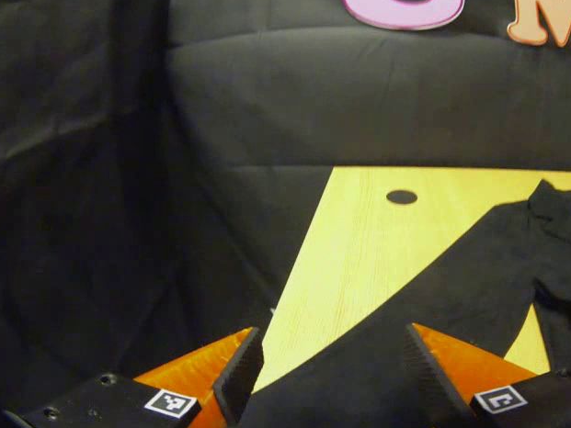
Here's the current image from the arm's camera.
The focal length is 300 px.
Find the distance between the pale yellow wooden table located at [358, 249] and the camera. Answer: 34.6 cm.
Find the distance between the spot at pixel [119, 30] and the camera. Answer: 37.9 cm.
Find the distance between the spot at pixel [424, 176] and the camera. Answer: 50.8 cm.
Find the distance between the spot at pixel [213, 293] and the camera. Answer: 77.8 cm.
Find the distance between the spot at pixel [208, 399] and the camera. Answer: 7.9 cm.
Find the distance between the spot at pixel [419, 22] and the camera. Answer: 42.2 cm.
